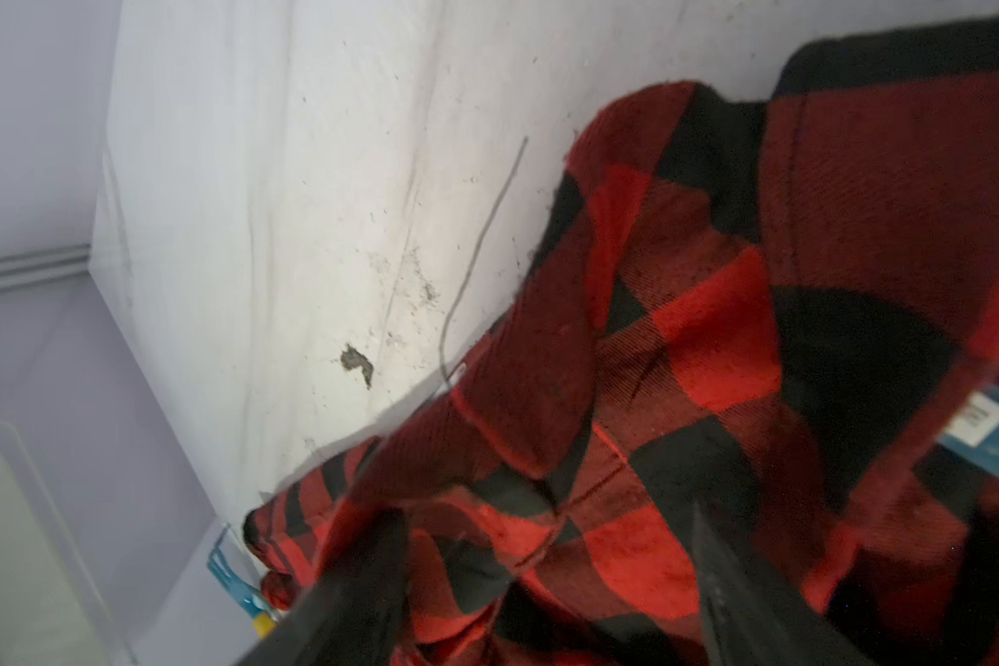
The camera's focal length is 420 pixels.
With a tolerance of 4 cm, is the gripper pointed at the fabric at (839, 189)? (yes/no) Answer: no
